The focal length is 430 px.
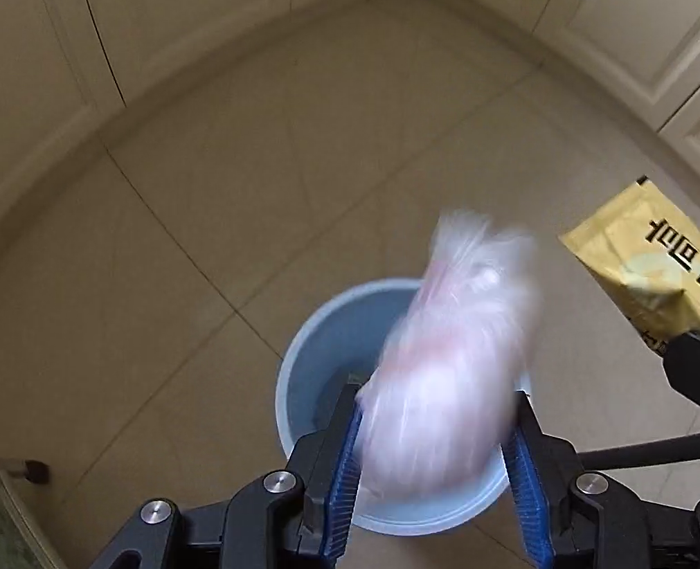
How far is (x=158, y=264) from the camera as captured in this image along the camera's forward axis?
845 millimetres

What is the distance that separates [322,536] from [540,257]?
37.04 inches

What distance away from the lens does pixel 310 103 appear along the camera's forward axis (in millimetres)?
1031

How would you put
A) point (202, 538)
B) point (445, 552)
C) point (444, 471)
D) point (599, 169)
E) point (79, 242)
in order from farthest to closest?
point (599, 169)
point (79, 242)
point (445, 552)
point (444, 471)
point (202, 538)

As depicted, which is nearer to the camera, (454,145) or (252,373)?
(252,373)

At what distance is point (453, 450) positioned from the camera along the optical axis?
0.308 feet

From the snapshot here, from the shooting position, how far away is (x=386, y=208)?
936 mm

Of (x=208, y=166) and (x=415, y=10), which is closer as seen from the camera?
(x=208, y=166)

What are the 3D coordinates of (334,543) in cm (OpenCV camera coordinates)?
(-0.5, 4.9, 7.5)

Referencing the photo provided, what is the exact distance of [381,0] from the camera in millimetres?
1219

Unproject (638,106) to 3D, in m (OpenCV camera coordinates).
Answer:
(0.792, -0.521, 1.006)

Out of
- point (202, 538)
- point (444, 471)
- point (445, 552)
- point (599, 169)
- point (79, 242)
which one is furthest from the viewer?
point (599, 169)

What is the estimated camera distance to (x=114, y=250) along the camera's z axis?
0.85 meters

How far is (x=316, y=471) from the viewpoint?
88mm

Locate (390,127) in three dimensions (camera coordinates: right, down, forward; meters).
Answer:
(0.086, -0.373, 1.023)

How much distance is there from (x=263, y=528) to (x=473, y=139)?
1.08 m

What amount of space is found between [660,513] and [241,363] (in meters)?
0.77

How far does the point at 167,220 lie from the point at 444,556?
0.84 meters

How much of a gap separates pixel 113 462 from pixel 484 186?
3.158ft

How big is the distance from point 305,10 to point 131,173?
60.9 cm

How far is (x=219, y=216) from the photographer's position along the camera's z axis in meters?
0.90

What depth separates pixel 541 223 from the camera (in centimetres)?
94.6

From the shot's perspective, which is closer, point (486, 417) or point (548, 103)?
point (486, 417)
